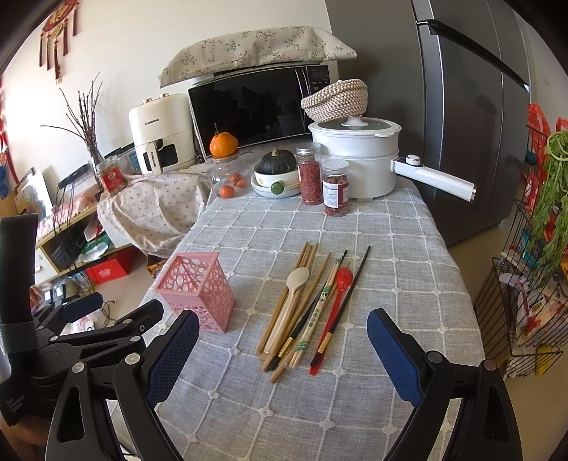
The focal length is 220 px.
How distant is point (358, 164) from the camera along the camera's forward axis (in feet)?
1.502

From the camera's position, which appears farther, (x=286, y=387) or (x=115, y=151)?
(x=115, y=151)

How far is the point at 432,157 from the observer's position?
50.8cm

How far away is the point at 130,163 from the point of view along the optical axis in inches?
28.03

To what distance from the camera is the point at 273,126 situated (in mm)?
669

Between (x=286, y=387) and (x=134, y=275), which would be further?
(x=134, y=275)

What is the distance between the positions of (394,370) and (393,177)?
52.0cm

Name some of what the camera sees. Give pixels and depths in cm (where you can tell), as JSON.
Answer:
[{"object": "cream spoon", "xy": [291, 296], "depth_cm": 32.3}, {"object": "red spoon", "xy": [344, 278], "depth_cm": 33.9}, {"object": "wire rack", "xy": [528, 285]}]

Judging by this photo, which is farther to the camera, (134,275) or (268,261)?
(134,275)

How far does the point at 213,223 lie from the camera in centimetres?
54.5

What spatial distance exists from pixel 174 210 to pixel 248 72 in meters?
0.526

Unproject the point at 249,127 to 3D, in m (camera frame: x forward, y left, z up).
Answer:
(0.651, 0.109, 0.328)

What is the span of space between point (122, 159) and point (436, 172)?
3.381 ft

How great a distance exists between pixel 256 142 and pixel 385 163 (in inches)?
16.29

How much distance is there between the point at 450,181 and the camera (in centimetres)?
36.2

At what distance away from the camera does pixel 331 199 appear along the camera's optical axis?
0.468 m

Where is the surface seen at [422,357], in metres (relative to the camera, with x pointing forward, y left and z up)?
(0.064, -0.055, -0.048)

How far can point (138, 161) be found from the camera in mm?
702
